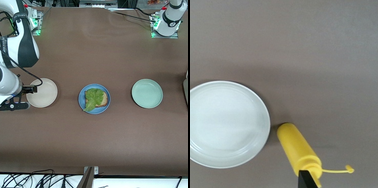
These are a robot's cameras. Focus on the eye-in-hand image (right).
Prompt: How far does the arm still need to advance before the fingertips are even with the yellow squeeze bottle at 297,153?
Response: About 174 mm.

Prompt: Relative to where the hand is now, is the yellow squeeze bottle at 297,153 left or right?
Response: Right.

